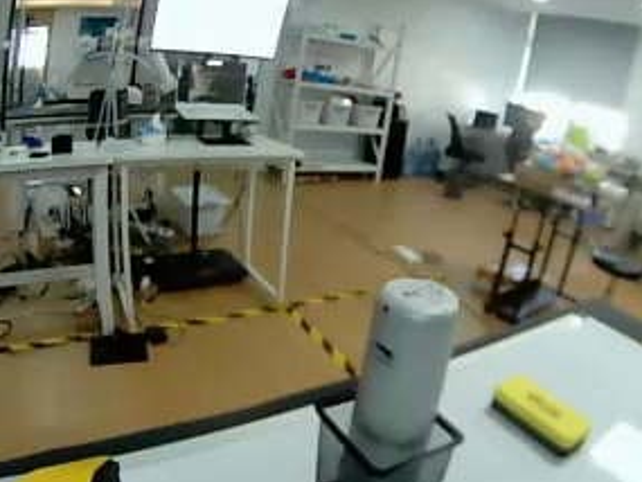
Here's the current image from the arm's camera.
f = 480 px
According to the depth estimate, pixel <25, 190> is 2.81m from the camera.
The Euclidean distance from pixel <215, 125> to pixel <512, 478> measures 2.09m.
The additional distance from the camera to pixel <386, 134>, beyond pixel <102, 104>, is 2.50m.
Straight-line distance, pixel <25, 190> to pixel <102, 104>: 0.89m.
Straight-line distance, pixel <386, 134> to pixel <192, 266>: 3.20m.
